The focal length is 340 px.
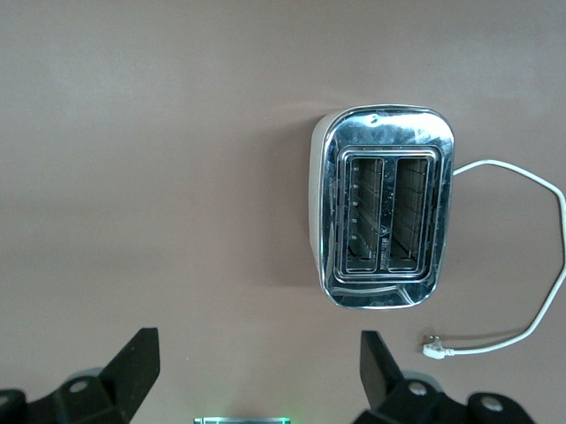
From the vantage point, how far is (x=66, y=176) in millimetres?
560

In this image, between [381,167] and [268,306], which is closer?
[381,167]

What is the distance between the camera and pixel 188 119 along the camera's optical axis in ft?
1.777

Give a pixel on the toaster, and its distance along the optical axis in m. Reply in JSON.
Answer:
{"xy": [382, 221], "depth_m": 0.407}

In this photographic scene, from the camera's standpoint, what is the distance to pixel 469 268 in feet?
2.015

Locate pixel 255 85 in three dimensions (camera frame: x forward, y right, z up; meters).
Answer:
(0.531, -0.047, 0.200)

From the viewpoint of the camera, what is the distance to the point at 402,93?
53.8cm

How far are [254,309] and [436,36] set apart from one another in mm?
543

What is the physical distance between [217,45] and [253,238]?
31.3cm

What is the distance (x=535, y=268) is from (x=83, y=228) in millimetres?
805

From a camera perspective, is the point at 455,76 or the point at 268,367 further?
the point at 268,367

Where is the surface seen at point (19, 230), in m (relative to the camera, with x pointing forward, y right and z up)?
(0.581, -0.457, -0.029)

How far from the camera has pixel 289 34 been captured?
20.23 inches

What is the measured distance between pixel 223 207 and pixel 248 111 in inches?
6.36

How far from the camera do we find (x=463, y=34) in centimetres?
51.8

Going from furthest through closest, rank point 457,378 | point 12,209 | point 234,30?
point 457,378 > point 12,209 > point 234,30

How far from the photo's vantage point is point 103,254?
1.952 ft

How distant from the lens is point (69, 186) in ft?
1.850
